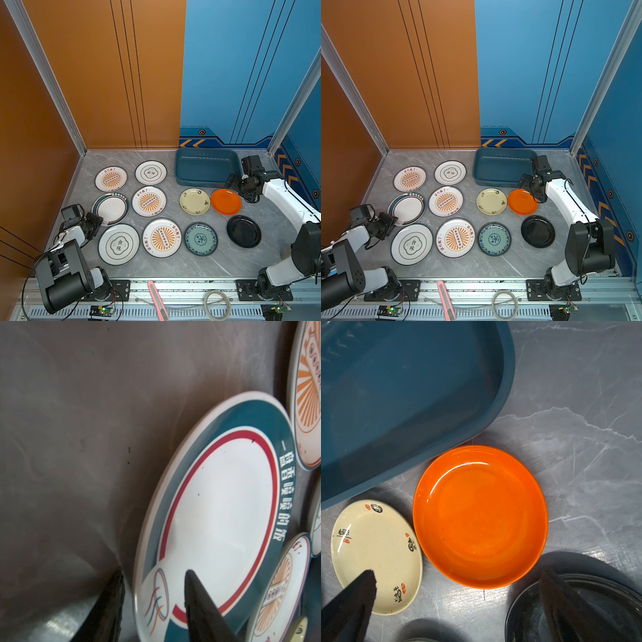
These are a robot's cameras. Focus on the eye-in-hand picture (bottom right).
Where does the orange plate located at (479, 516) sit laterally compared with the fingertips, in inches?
The lateral move that lines the hand up with the orange plate located at (479, 516) is 1.2 inches right.

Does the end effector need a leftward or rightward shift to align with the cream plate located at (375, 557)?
Aligning the TCP with the cream plate located at (375, 557) requires a shift to the left.

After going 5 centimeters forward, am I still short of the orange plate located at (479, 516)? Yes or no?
yes

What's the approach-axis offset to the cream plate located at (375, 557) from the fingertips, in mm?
To be level with the cream plate located at (375, 557), the gripper must still advance 128 millimeters.

